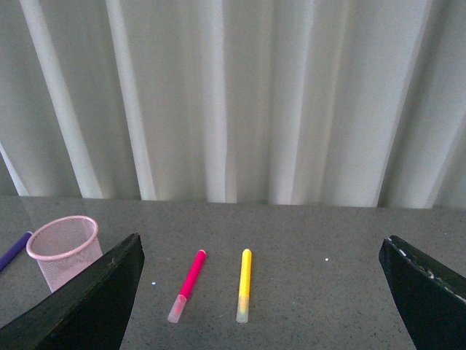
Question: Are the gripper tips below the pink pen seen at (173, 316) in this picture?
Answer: No.

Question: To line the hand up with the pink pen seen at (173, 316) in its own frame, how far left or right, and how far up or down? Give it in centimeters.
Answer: The gripper should go 9.1 cm left and 29.3 cm down.

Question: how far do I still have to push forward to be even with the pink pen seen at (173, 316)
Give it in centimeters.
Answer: Approximately 17.2 cm.

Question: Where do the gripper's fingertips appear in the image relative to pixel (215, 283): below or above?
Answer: The gripper's fingertips appear above pixel (215, 283) in the image.

